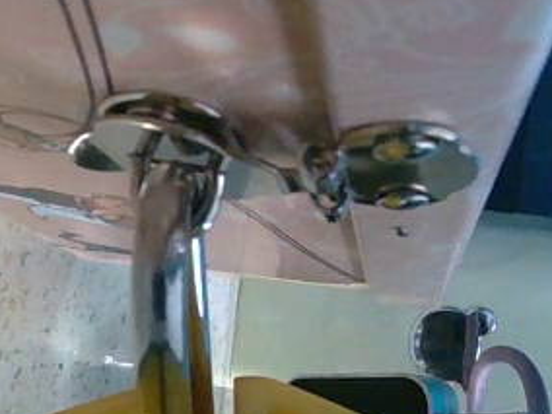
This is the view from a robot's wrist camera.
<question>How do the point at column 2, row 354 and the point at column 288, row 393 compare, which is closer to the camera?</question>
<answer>point at column 288, row 393</answer>
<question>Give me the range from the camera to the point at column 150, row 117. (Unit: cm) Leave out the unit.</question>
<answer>6.6</answer>
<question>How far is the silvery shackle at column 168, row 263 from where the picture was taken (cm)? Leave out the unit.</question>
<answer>6.8</answer>
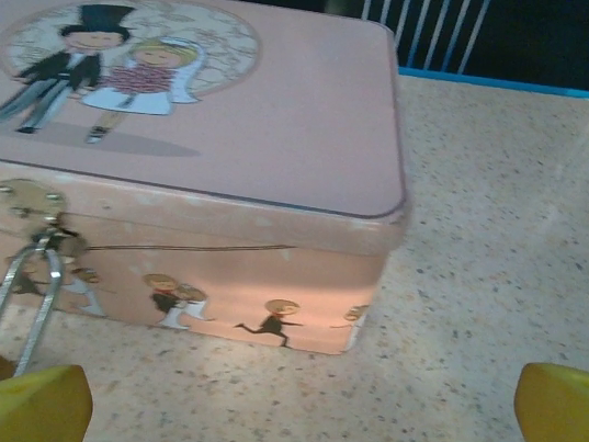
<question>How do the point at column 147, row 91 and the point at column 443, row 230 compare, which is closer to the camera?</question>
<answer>point at column 147, row 91</answer>
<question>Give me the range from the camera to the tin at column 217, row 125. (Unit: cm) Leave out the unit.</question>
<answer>16.0</answer>
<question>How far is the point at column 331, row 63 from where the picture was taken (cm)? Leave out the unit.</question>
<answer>21.0</answer>
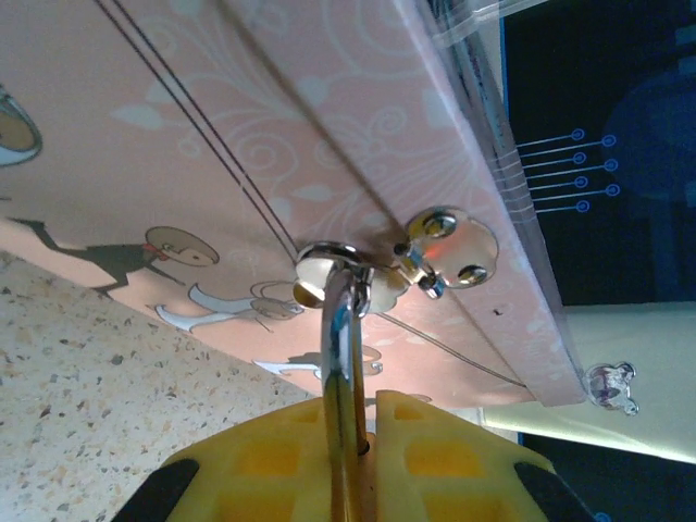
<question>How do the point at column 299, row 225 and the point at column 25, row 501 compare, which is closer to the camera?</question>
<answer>point at column 299, row 225</answer>
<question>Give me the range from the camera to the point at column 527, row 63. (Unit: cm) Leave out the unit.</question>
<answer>68.1</answer>
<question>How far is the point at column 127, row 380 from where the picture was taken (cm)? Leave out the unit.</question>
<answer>13.7</answer>
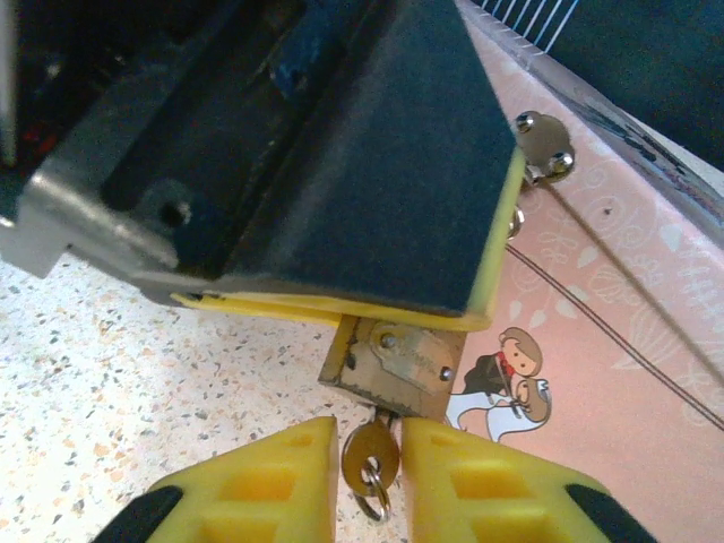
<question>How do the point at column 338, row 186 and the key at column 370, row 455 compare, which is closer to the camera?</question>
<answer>point at column 338, row 186</answer>
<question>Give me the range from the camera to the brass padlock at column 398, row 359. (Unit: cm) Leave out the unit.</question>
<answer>8.7</answer>
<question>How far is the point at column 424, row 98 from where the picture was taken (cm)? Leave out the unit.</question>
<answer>6.1</answer>
